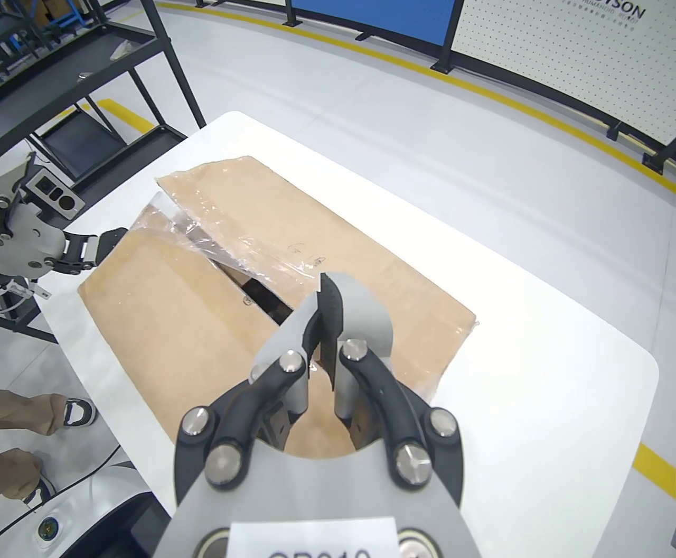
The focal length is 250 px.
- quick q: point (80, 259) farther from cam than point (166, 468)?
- No
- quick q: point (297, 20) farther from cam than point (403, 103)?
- Yes
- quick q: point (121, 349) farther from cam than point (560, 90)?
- No
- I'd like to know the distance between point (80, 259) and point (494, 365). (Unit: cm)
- I get 52.2 centimeters.
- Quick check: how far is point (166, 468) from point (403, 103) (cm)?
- approx 201.9 centimeters
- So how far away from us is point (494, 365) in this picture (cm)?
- Roughly 35.3 centimeters from the viewpoint.
